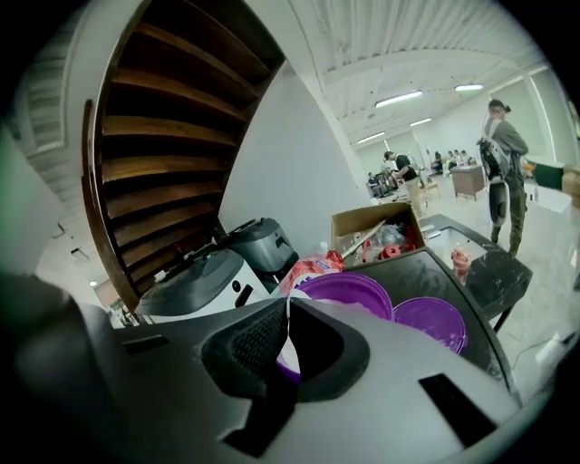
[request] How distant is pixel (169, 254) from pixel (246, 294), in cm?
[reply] 141
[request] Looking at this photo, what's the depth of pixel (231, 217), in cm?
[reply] 168
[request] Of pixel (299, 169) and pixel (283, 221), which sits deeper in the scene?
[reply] pixel (283, 221)
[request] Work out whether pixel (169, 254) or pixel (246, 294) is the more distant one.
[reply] pixel (169, 254)
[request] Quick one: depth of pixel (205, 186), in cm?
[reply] 133
